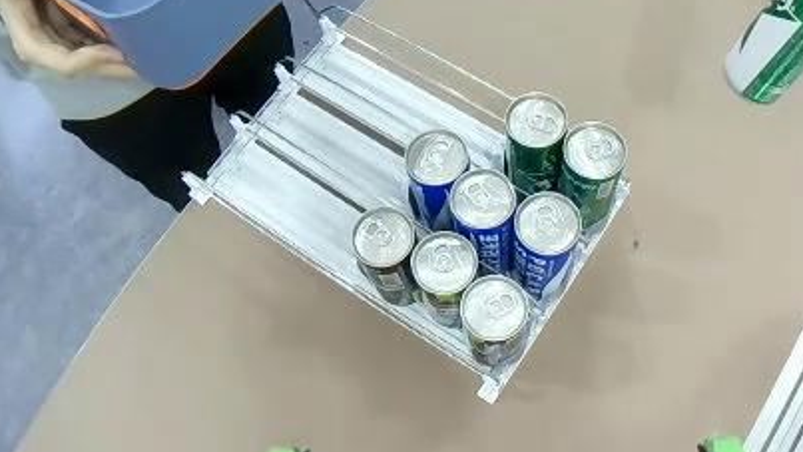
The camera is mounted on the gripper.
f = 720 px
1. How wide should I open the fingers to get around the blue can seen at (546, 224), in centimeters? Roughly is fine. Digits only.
4
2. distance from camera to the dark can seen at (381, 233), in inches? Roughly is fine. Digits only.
22
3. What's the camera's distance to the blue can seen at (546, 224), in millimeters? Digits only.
545
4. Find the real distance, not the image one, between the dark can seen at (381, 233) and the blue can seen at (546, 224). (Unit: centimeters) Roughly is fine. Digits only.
13
